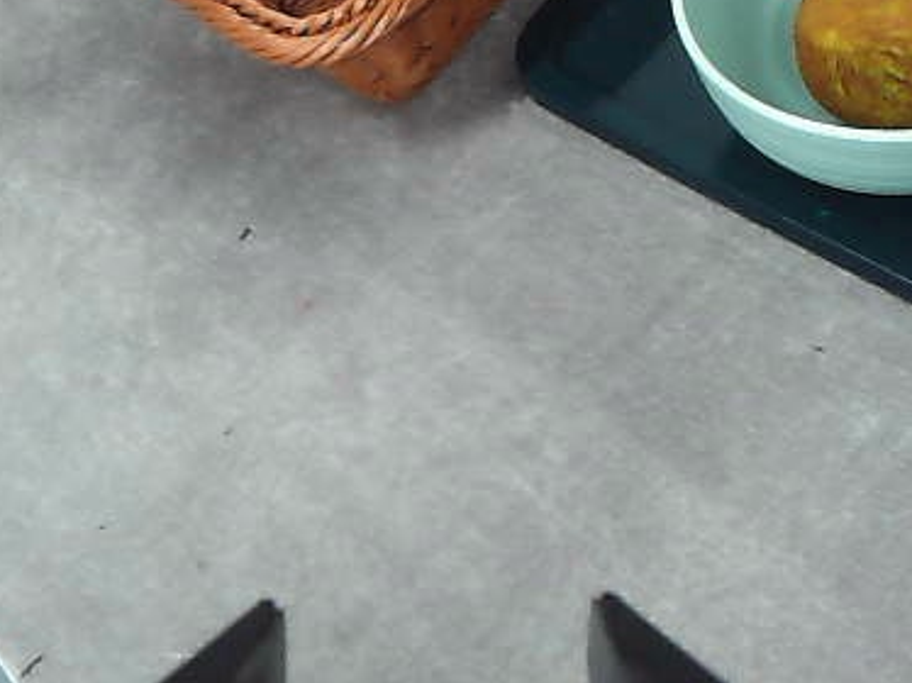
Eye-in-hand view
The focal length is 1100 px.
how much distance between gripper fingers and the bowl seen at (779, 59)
0.259 m.
